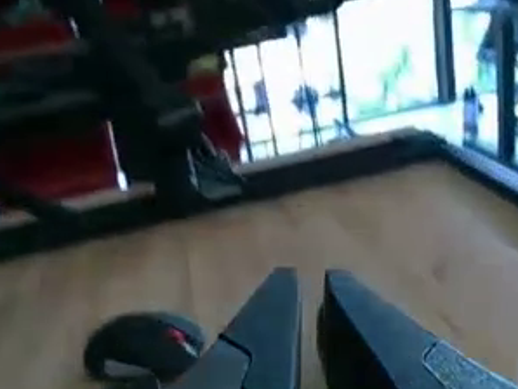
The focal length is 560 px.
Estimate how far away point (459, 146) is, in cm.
79.5
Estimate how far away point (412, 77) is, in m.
3.596
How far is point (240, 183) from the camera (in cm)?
79.4
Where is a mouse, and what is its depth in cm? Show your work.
Pixel: (148, 344)
Edges: (142, 374), (146, 314)
Apparent size = sqrt((146 - 142)^2 + (374 - 314)^2) = 60 px
Real size ≈ 5.1 cm
Distance from the camera = focal length * real size / apparent size = 560 * 5.1 / 60 = 47.6 cm
